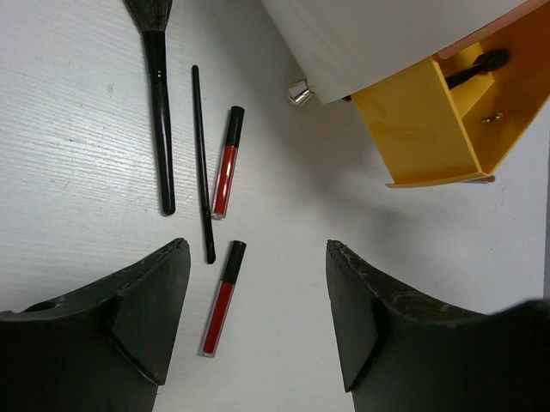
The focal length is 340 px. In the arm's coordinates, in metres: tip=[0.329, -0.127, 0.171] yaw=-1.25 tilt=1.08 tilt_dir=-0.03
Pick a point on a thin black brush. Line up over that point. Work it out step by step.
Thin black brush: pixel (202, 163)
Spot straight below the gripper: (161, 244)
Gap right in the image: about 0.031 m
Gap up in the image: about 0.071 m
Image right, in the arm's axes = (cos(yaw), sin(yaw)) = (cos(-1.25), sin(-1.25)) = (0.315, -0.949)
Image up, in the arm's axes = (-sin(yaw), cos(yaw)) = (0.949, 0.315)
Move = gap right * image right + gap up * image up = 0.031 * (0.315, -0.949) + 0.071 * (0.949, 0.315) = (0.077, -0.007) m
New position = tip + move = (0.329, -0.127) + (0.077, -0.007) = (0.406, -0.134) m
Length of the move = sqrt(0.077^2 + (-0.007)^2) = 0.077 m
Lined up before the move (within 0.02 m)? 0.077 >= 0.02, so no
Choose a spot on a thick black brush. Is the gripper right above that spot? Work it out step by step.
Thick black brush: pixel (159, 112)
Spot straight below the gripper: (161, 244)
Gap right in the image: about -0.009 m
Gap up in the image: about 0.108 m
Image right, in the arm's axes = (cos(yaw), sin(yaw)) = (cos(-1.25), sin(-1.25)) = (0.315, -0.949)
Image up, in the arm's axes = (-sin(yaw), cos(yaw)) = (0.949, 0.315)
Move = gap right * image right + gap up * image up = -0.009 * (0.315, -0.949) + 0.108 * (0.949, 0.315) = (0.100, 0.043) m
New position = tip + move = (0.329, -0.127) + (0.100, 0.043) = (0.429, -0.084) m
Length of the move = sqrt(0.100^2 + 0.043^2) = 0.109 m
Lined up (within 0.02 m)? 0.109 >= 0.02, so no
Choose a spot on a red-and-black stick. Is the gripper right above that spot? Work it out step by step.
Red-and-black stick: pixel (226, 163)
Spot straight below the gripper: (161, 244)
Gap right in the image: about 0.051 m
Gap up in the image: about 0.072 m
Image right, in the arm's axes = (cos(yaw), sin(yaw)) = (cos(-1.25), sin(-1.25)) = (0.315, -0.949)
Image up, in the arm's axes = (-sin(yaw), cos(yaw)) = (0.949, 0.315)
Move = gap right * image right + gap up * image up = 0.051 * (0.315, -0.949) + 0.072 * (0.949, 0.315) = (0.084, -0.026) m
New position = tip + move = (0.329, -0.127) + (0.084, -0.026) = (0.413, -0.153) m
Length of the move = sqrt(0.084^2 + (-0.026)^2) = 0.088 m
Lined up (within 0.02 m)? 0.088 >= 0.02, so no
